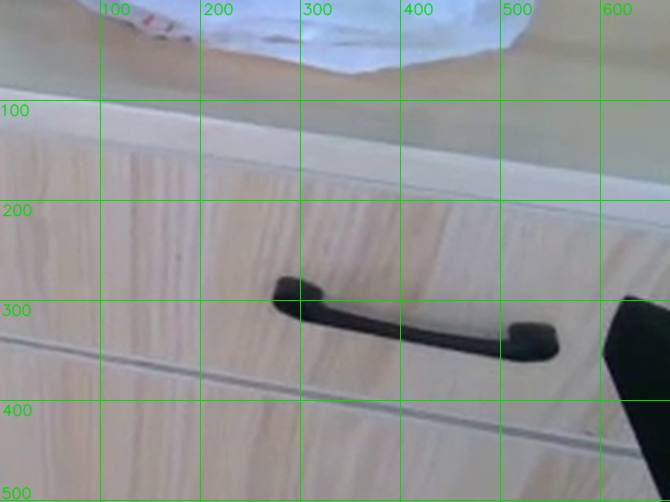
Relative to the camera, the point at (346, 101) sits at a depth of sixteen inches.
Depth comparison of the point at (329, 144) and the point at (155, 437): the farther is the point at (155, 437).
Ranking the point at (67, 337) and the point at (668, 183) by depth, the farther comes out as the point at (67, 337).
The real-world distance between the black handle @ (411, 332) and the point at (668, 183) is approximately five inches.
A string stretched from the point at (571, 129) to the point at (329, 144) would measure four inches.
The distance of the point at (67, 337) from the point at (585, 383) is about ten inches.
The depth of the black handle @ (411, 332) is seventeen inches.
